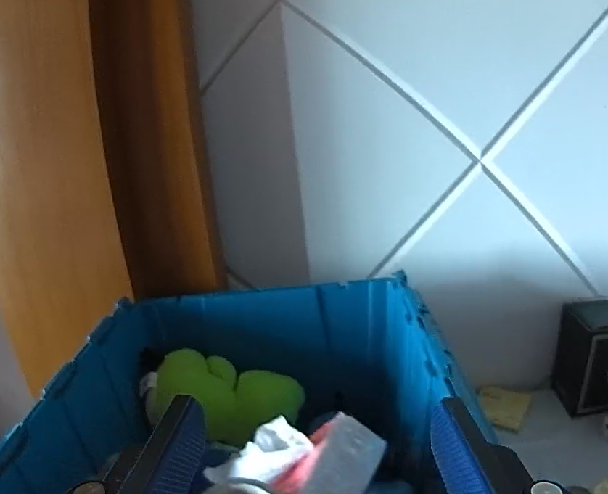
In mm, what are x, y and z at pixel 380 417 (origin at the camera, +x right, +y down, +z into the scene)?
(113, 251, 621)

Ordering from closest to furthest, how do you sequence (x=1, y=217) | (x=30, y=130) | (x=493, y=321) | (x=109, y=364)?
(x=109, y=364), (x=30, y=130), (x=1, y=217), (x=493, y=321)

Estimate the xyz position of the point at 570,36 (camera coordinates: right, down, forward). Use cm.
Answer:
(44.0, -36.6, 59.6)

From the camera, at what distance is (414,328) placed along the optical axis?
0.455 m

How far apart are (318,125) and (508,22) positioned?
1.181 ft

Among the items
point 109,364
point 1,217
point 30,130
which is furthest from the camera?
point 1,217

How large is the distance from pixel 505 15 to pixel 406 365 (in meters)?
0.568

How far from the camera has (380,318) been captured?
0.610 meters

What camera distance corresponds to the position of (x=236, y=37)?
0.658m

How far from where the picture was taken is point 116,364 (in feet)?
1.705

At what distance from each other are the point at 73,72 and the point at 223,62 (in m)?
0.240

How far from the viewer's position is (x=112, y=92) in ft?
1.917

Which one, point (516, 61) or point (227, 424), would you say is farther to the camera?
point (516, 61)

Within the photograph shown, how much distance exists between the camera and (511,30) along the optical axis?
0.610 meters

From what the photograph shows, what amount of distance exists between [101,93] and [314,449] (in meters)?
0.534

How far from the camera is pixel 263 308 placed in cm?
60.9

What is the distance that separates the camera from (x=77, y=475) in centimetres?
37.1

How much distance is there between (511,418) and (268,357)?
1.441 ft

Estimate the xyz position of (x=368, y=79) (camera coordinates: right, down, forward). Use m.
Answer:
(0.099, -0.263, 0.660)

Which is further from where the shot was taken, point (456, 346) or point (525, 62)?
point (456, 346)

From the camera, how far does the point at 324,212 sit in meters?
0.727

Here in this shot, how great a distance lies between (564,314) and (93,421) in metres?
0.761

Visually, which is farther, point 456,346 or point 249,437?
point 456,346
